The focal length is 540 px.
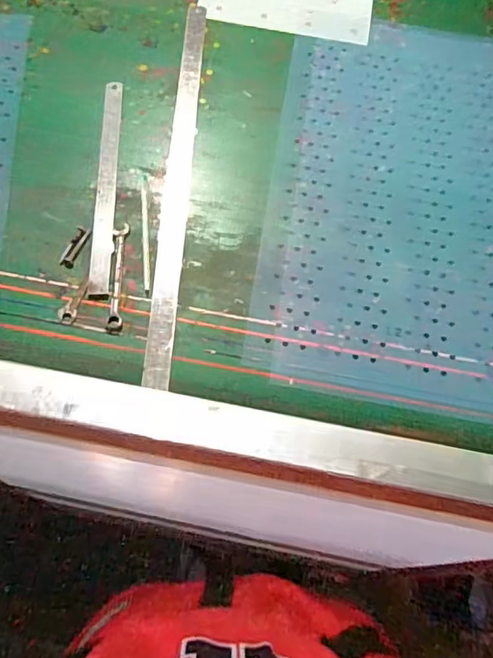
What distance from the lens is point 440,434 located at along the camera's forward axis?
0.651 metres

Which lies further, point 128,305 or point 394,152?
point 394,152

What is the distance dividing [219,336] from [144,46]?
468 millimetres

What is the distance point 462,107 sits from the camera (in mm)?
783

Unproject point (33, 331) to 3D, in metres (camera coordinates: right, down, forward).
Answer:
(-0.241, -0.003, 0.615)

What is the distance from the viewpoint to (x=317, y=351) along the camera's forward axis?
0.664 m

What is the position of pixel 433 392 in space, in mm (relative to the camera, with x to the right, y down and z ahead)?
(219, 66, 663)

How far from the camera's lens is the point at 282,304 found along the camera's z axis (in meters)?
0.677

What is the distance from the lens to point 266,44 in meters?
0.791

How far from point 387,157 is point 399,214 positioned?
9.4cm

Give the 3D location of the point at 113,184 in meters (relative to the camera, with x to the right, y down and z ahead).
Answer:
(-0.179, -0.198, 0.702)

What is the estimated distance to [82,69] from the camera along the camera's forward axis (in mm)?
747

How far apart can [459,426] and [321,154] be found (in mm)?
392

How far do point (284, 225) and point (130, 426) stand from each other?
0.474m

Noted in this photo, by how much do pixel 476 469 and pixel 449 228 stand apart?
19.98 inches

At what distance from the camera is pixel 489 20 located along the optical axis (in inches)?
33.08

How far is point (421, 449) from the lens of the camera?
29.6 centimetres

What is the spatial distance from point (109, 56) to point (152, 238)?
1.020 feet

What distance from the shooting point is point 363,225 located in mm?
720
